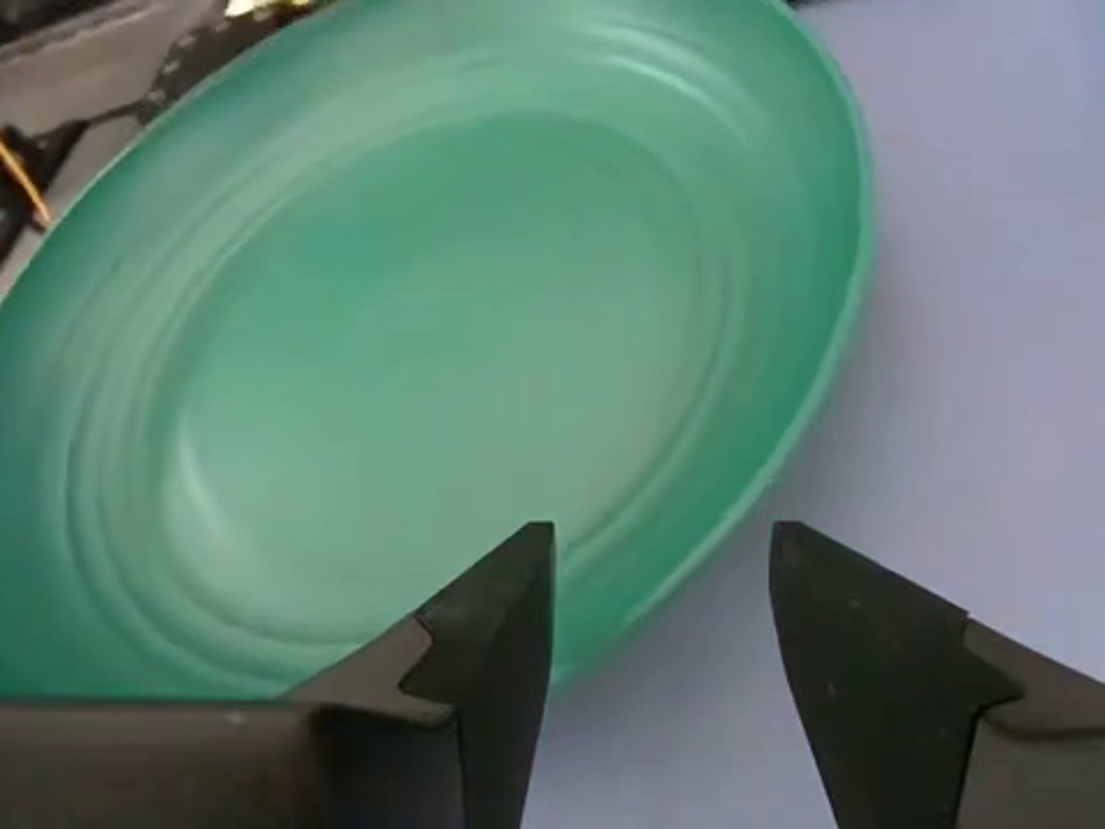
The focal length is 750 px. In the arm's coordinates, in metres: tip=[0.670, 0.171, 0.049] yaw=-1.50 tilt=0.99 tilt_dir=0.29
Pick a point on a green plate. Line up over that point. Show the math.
Green plate: pixel (433, 302)
Where the gripper would land: (712, 635)
Gap right in the image ≈ -0.066 m
Gap up in the image ≈ 0.098 m
Image right, in the arm's axes = (cos(yaw), sin(yaw)) = (cos(-1.50), sin(-1.50)) = (0.071, -0.997)
Image up, in the arm's axes = (-sin(yaw), cos(yaw)) = (0.997, 0.071)
Move = gap right · image right + gap up · image up = -0.066 · (0.071, -0.997) + 0.098 · (0.997, 0.071) = (0.093, 0.073) m
Target = tip + move = (0.670, 0.171) + (0.093, 0.073) = (0.763, 0.244) m
Distance to move = √(0.093² + 0.073²) = 0.118 m
Lined up before the move (within 0.02 m)? 0.118 ≥ 0.02, so no
